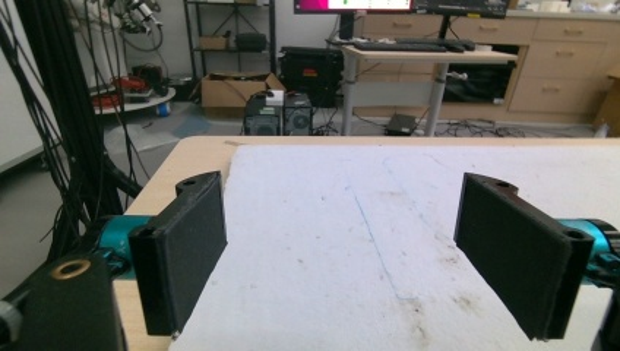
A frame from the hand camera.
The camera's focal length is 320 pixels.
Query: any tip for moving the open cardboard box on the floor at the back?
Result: lift it from underneath with both hands
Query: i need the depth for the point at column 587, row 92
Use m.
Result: 2.72
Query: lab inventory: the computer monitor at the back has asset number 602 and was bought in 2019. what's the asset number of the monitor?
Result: 602
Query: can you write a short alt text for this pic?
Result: an open robot gripper hovers over a marked-up white surface in a cluttered lab.
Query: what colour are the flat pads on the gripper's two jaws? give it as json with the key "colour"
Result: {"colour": "black"}
